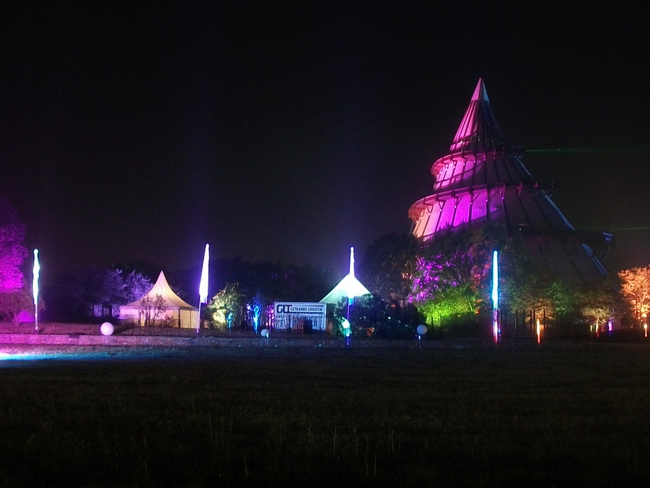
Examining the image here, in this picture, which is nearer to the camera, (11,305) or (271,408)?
(271,408)

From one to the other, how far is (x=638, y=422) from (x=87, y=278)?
47.8 m

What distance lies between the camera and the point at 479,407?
9562 millimetres

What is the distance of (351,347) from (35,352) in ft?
34.7

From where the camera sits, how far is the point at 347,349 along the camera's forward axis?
78.3ft

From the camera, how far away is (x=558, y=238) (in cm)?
5602

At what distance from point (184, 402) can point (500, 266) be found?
94.9ft

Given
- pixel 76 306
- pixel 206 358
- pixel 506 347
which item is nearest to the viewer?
pixel 206 358

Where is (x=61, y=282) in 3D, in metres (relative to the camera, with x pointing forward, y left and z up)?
(50.34, 19.37, -2.87)

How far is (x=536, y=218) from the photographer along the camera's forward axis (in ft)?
192

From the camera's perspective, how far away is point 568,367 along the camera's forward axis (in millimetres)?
16747

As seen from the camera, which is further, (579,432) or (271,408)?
(271,408)

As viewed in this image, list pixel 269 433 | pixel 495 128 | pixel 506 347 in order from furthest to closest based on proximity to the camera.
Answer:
1. pixel 495 128
2. pixel 506 347
3. pixel 269 433

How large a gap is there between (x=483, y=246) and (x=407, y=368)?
23.3 meters

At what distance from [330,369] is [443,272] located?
2216cm

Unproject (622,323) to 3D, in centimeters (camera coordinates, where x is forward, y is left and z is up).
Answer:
(4534, -1993, -535)

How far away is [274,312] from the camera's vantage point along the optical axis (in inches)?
1411

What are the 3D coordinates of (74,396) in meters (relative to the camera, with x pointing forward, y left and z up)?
(10.26, 3.76, -2.29)

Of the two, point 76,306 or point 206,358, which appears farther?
point 76,306

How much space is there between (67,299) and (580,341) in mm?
36301

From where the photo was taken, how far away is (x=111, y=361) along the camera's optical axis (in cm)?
1791

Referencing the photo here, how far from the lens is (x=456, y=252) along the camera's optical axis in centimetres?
3791

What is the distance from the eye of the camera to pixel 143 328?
3516 centimetres
